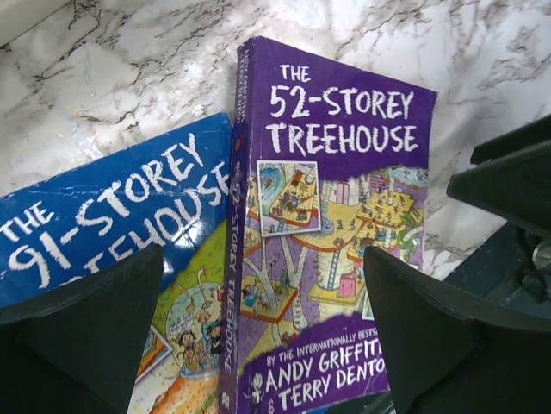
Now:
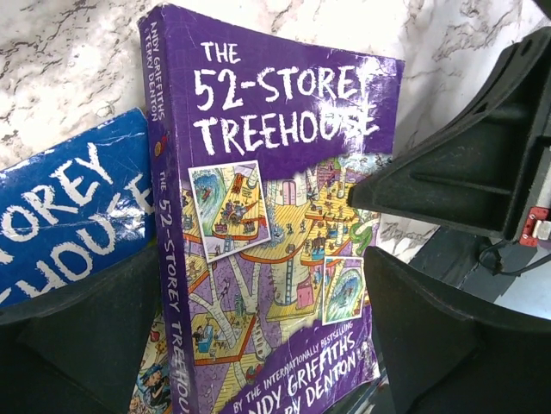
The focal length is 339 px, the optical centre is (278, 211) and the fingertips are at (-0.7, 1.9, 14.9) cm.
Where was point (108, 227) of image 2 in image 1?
[196, 200]
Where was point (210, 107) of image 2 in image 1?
[281, 115]
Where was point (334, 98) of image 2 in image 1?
[384, 117]
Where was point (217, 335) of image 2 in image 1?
[261, 296]
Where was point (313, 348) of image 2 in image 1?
[350, 336]
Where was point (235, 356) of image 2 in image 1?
[274, 318]
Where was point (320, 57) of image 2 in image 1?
[375, 82]
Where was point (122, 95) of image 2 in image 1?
[214, 101]
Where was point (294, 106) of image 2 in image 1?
[352, 120]
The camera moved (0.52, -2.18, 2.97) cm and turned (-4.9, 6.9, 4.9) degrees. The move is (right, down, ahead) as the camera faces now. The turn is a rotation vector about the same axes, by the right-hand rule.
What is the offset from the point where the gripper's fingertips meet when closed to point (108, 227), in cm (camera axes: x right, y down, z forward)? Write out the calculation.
Match in image 1: (196, 200)
Lens distortion: small
With the camera's turn undone = (196, 200) rotated by (4.9, -6.9, -4.9) degrees = (149, 179)
Shift in y = 179 − 227 = -48 px
Pixels from centre = 179 − 211 = -32 px
Depth = (focal length × move down − pixels from centre × move ahead) ÷ shift = (339 × (-2.18) − (-32) × 2.97) ÷ (-48) = (-739.02 − (-95.04)) ÷ (-48) = -643.98 ÷ (-48) = 13.4 cm
Right of the camera = (x − centre x) × depth ÷ focal length = (108 − 278) × 13.4 ÷ 339 = -6.7 cm
Down from the camera = (y − centre y) × depth ÷ focal length = (227 − 211) × 13.4 ÷ 339 = 0.6 cm
From the fingertips = (right, down, depth) − fingertips = (-6.7, 0.6, 13.4) − (-0.7, 1.9, 14.9) = (-6.0, -1.3, -1.5) cm
Would the fingertips close on that exact spot? no
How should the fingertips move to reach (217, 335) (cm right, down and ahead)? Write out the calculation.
Match in image 1: (261, 296)
Lens distortion: small
With the camera's turn undone = (261, 296) rotated by (4.9, -6.9, -4.9) degrees = (226, 269)
Shift in y = 269 − 335 = -66 px
Pixels from centre = 269 − 211 = 58 px
Depth = (focal length × move down − pixels from centre × move ahead) ÷ shift = (339 × (-2.18) − 58 × 2.97) ÷ (-66) = (-739.02 − 172.26) ÷ (-66) = -911.28 ÷ (-66) = 13.8 cm
Right of the camera = (x − centre x) × depth ÷ focal length = (217 − 278) × 13.8 ÷ 339 = -2.5 cm
Down from the camera = (y − centre y) × depth ÷ focal length = (335 − 211) × 13.8 ÷ 339 = 5.0 cm
From the fingertips = (right, down, depth) − fingertips = (-2.5, 5.0, 13.8) − (-0.7, 1.9, 14.9) = (-1.8, 3.1, -1.1) cm
Would the fingertips close on that exact spot? maybe
